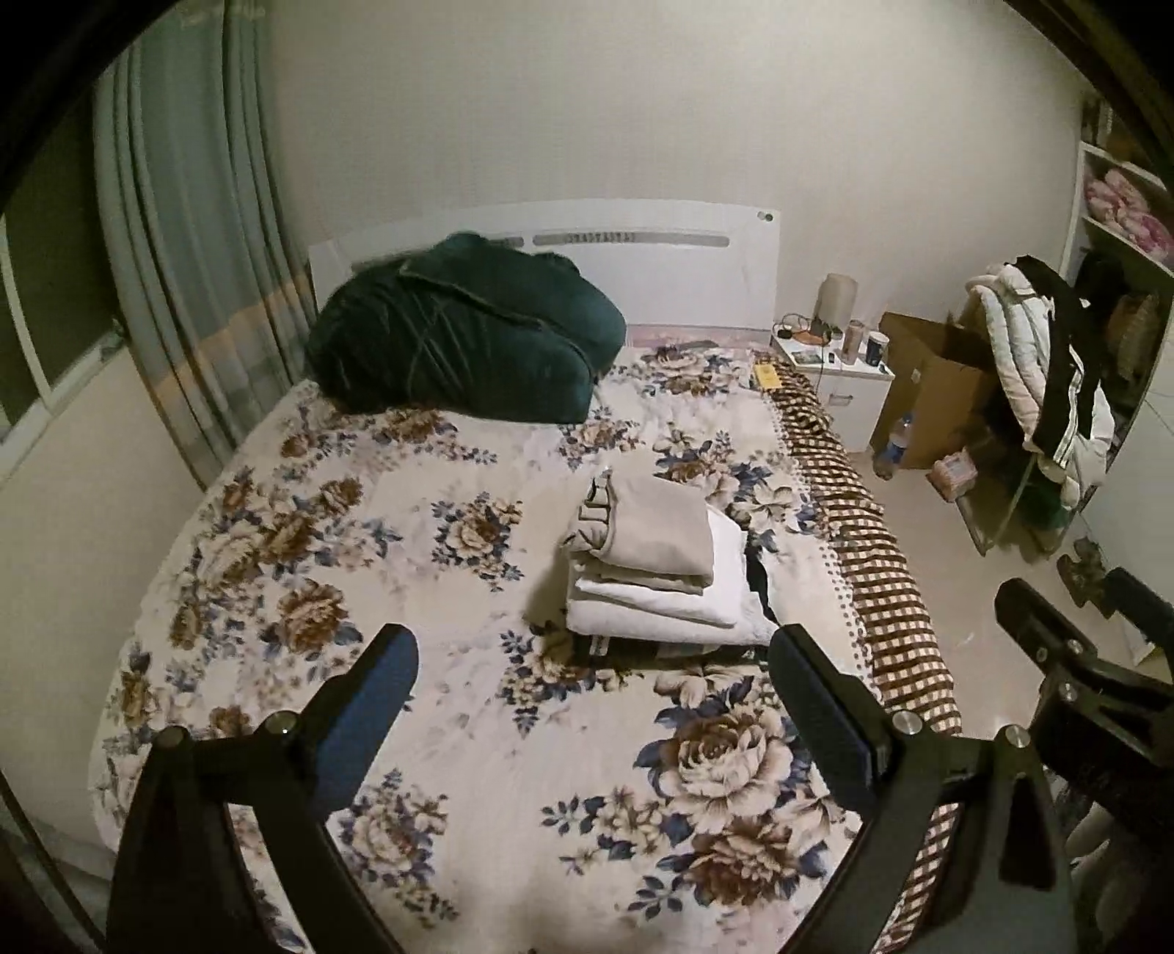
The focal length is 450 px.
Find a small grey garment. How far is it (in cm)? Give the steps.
Position in the image: (633, 521)
Edge pixels: (580, 508), (712, 540)
Span in pixels = sqrt((712 - 580)^2 + (540 - 508)^2) = 136 px
Actual span ≈ 17.8 cm
Distance from the camera = focal length * actual span / span in pixels = 450 * 17.8 / 136 = 58.9 cm
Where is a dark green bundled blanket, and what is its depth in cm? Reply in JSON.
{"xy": [475, 326], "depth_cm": 110.2}
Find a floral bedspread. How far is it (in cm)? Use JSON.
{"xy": [540, 803], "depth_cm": 49.9}
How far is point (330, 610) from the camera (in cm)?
70.8
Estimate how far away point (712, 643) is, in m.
0.593
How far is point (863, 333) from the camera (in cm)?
145.9
